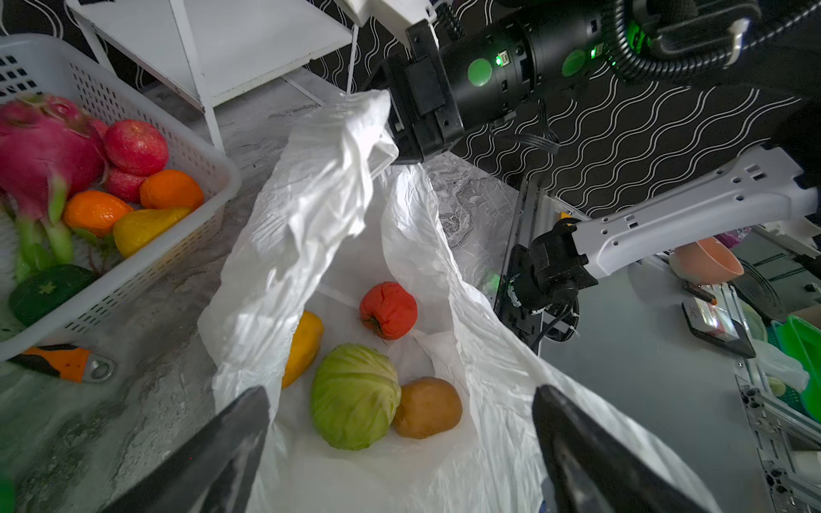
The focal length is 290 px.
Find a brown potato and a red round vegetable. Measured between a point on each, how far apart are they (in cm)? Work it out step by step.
Brown potato: pixel (426, 407), depth: about 32.7 cm
Red round vegetable: pixel (388, 311), depth: about 37.5 cm
Gap across the image: about 10.3 cm
Depth gap = 37.5 - 32.7 = 4.8 cm
Total distance = sqrt(gap across the image^2 + depth gap^2) = sqrt(10.3^2 + 4.8^2) = 11.4 cm
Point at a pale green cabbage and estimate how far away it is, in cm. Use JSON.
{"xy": [353, 396], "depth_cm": 28.9}
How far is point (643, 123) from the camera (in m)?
0.520
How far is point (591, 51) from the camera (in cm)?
18.1
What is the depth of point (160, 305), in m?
0.350
